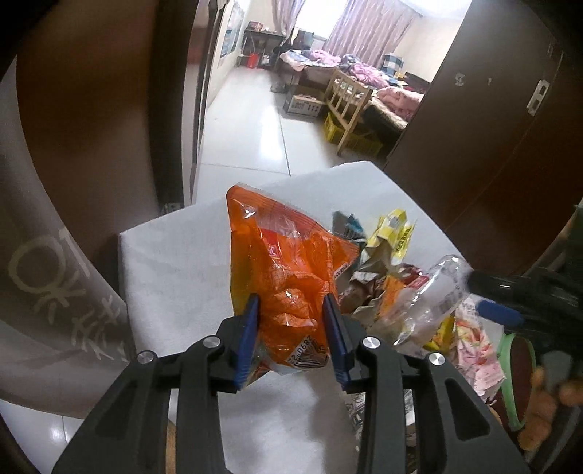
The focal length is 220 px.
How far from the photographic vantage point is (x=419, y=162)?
32.89 inches

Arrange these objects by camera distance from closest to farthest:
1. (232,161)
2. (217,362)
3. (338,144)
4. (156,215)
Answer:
(217,362), (156,215), (232,161), (338,144)

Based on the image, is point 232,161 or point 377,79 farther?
point 377,79

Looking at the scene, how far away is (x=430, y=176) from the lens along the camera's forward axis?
30.62 inches

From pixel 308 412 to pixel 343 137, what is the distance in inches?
60.33

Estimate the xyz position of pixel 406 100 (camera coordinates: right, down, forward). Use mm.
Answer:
(888, -1149, 1332)

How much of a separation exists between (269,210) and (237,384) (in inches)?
3.78

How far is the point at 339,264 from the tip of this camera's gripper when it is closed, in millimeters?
38

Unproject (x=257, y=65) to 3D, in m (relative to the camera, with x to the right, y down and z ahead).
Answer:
(-0.629, -3.105, 2.900)

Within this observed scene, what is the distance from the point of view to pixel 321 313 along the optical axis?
0.10 m

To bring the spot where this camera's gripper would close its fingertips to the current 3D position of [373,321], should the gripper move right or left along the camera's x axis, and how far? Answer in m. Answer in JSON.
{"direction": "right", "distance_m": 0.069}

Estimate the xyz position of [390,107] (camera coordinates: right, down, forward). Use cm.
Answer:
(84.2, -120.5, 154.8)

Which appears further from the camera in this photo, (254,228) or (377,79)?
(377,79)

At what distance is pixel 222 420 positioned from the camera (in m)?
0.14

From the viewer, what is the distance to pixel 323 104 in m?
1.66

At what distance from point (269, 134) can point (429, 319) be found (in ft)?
4.91

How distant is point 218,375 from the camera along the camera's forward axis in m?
0.06

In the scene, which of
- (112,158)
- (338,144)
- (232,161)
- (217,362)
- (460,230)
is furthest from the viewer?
(338,144)

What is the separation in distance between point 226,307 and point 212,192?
0.81 meters

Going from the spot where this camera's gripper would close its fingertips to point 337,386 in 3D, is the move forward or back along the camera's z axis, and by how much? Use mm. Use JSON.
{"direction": "forward", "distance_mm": 56}

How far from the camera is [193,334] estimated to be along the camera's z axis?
7.00 inches

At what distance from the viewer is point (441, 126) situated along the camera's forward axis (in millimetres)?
684

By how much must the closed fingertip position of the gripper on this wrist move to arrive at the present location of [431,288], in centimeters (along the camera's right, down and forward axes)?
(12.4, 0.3, 4.1)

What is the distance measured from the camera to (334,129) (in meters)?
1.48

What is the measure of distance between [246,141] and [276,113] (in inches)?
25.39

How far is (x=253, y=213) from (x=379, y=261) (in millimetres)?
176
